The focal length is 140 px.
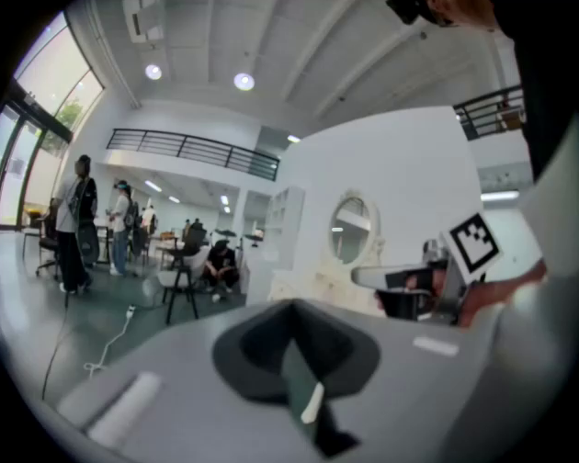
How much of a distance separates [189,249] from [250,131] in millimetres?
3874

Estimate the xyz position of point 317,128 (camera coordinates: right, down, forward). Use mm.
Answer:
(1011, -3747, 4264)

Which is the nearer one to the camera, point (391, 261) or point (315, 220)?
point (391, 261)

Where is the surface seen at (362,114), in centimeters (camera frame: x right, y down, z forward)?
(235.6, -379.0, 335.0)

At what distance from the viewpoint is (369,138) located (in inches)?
39.41

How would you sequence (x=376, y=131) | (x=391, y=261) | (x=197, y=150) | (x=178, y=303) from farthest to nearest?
(x=197, y=150)
(x=178, y=303)
(x=376, y=131)
(x=391, y=261)

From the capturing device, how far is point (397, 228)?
0.72 meters

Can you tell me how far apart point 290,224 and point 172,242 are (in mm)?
2703

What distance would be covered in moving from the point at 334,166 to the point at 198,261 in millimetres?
1864

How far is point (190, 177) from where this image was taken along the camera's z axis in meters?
3.14

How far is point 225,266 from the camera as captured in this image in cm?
210.6

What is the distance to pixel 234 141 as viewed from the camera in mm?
3575

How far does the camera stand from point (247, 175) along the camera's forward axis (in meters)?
3.68

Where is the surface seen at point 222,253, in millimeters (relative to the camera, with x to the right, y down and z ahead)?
(-1068, 348, 2084)

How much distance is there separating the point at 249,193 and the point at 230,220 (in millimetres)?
2283

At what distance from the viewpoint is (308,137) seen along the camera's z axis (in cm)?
233.9

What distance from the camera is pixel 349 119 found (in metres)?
3.70

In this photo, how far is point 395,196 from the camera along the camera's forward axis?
0.76 metres

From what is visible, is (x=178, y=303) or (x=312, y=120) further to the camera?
(x=312, y=120)

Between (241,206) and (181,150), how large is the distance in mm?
2394

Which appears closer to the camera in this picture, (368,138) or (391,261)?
(391,261)

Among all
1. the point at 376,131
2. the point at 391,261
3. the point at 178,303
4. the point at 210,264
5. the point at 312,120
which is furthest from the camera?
the point at 312,120

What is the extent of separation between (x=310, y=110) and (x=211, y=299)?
6.01m
